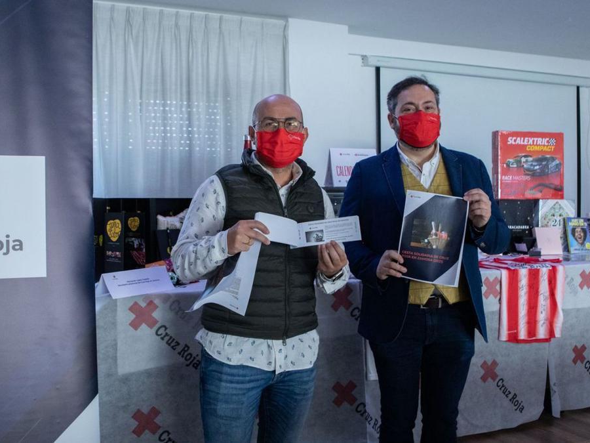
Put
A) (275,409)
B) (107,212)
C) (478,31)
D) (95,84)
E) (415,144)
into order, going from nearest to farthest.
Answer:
(275,409) < (415,144) < (107,212) < (95,84) < (478,31)

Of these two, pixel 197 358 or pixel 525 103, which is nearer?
pixel 197 358

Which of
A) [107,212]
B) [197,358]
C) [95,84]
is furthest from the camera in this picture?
[95,84]

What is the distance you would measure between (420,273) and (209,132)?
3288 mm

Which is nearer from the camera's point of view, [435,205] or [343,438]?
[435,205]

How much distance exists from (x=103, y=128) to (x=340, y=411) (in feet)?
10.3

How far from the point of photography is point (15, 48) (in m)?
1.00

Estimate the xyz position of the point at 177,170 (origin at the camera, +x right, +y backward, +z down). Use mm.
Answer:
(-1059, -4345, -456)

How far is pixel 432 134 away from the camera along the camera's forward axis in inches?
64.1

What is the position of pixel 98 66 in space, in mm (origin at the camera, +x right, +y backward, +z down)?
(-1697, -4129, -1336)

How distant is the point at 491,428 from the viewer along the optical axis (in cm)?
251

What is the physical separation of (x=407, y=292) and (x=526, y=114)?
4897 mm

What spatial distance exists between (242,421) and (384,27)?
4.31 meters

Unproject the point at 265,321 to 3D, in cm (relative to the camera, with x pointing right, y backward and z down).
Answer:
(-8, -129, 27)

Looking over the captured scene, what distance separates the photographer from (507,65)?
221 inches

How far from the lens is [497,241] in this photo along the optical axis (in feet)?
5.38

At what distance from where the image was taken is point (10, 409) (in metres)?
1.02

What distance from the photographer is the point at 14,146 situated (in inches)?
39.6

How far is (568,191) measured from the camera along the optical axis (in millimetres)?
6002

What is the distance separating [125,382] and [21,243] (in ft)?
3.66

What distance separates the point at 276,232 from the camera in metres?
1.27

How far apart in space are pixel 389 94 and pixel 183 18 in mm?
3228

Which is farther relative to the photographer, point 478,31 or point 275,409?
point 478,31
